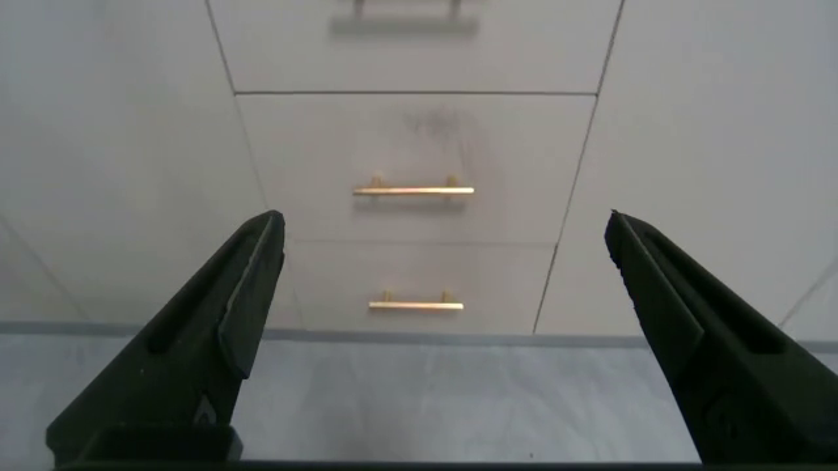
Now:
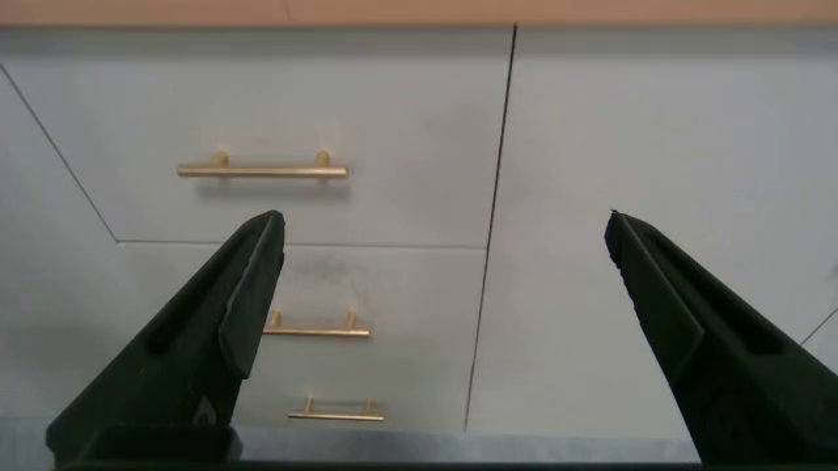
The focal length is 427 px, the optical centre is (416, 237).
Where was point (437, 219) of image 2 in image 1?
[565, 59]
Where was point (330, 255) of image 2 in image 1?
[453, 105]
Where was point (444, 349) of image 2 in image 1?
[536, 225]
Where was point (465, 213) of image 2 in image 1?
[592, 53]
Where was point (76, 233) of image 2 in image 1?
[214, 77]
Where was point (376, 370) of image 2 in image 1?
[464, 253]
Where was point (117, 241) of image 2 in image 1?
[250, 88]
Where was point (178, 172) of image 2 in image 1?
out of view
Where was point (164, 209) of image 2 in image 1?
[307, 47]
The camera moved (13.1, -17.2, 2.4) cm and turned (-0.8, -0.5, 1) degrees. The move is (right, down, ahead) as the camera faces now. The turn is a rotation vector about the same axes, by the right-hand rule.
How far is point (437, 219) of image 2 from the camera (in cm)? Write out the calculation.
Same point in image 1: (565, 59)
Lens distortion: small
Corrected for the turn = (565, 59) rotated by (0.8, 0.5, -1) degrees = (567, 49)
Shift in y = 49 - 219 = -170 px
Pixels from centre = 49 - 237 = -188 px
Depth = (focal length · move down - pixels from centre · move ahead) / shift = (427 · (-17.2) - (-188) · 2.4) / (-170) = (-7344.4 - (-451.2)) / (-170) = -6893.2 / (-170) = 40.5 cm
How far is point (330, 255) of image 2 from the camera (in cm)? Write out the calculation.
Same point in image 1: (453, 105)
Lens distortion: small
Corrected for the turn = (453, 105) rotated by (0.8, 0.5, -1) degrees = (455, 98)
Shift in y = 98 - 255 = -157 px
Pixels from centre = 98 - 237 = -139 px
Depth = (focal length · move down - pixels from centre · move ahead) / shift = (427 · (-17.2) - (-139) · 2.4) / (-157) = (-7344.4 - (-333.6)) / (-157) = -7010.8 / (-157) = 44.7 cm
